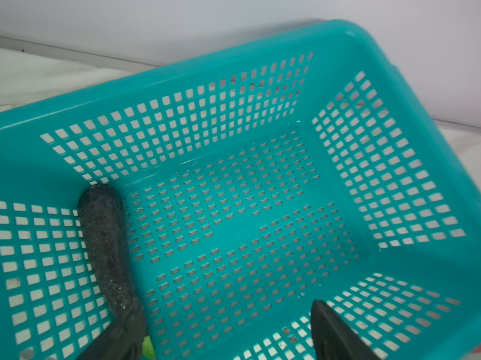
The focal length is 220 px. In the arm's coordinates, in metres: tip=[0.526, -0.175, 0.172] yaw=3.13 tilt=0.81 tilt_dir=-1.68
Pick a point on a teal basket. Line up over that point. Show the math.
Teal basket: pixel (273, 153)
Spot straight below the gripper: (213, 290)
Error right in the picture ≈ 0.073 m
Error up in the picture ≈ 0.150 m
Picture right, in the arm's axes = (cos(yaw), sin(yaw)) = (cos(3.13), sin(3.13)) = (-1.000, 0.012)
Picture up, in the arm's axes = (-sin(yaw), cos(yaw)) = (-0.012, -1.000)
Move = error right × picture right + error up × picture up = 0.073 × (-1.000, 0.012) + 0.150 × (-0.012, -1.000) = (-0.075, -0.149) m
Goal = tip + move = (0.526, -0.175) + (-0.075, -0.149) = (0.451, -0.324) m
Length of the move = √((-0.075)² + (-0.149)²) = 0.167 m
Lined up to begin with (within 0.02 m)? 0.167 ≥ 0.02, so no
